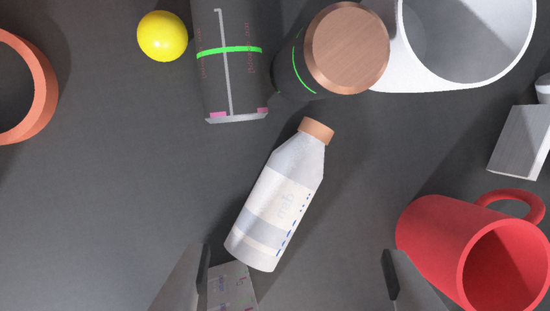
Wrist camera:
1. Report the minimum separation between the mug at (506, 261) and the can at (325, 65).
145 mm
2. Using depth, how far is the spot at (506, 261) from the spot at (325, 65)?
260 mm
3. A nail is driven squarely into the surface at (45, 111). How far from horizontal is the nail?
0°
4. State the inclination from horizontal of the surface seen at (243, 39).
22°
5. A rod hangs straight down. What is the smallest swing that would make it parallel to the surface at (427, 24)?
6°
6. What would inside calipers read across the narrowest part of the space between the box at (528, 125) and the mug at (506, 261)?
12 mm
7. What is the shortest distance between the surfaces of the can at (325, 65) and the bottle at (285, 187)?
13 mm
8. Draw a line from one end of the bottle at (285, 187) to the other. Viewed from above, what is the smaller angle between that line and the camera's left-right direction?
62°
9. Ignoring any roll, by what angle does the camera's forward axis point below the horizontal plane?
79°
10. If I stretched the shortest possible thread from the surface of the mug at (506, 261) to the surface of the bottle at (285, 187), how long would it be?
100 mm
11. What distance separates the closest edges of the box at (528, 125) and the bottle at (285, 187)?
178 mm
